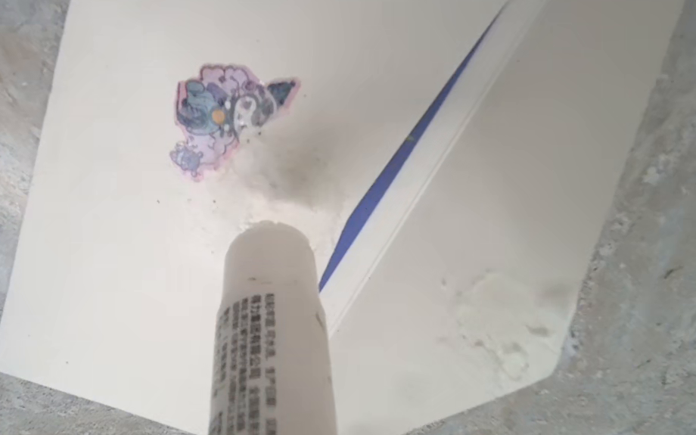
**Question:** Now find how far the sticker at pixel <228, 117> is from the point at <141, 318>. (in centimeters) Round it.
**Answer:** About 8 centimeters apart.

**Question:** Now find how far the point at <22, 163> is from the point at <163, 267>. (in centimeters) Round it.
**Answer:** About 5 centimeters apart.

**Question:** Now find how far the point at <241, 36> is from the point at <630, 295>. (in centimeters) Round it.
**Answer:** About 16 centimeters apart.

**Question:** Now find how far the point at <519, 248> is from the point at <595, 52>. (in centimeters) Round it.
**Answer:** About 6 centimeters apart.

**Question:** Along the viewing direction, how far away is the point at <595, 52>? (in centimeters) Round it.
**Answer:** 15 centimeters from the camera.

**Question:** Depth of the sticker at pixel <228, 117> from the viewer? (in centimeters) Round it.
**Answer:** 14 centimeters.

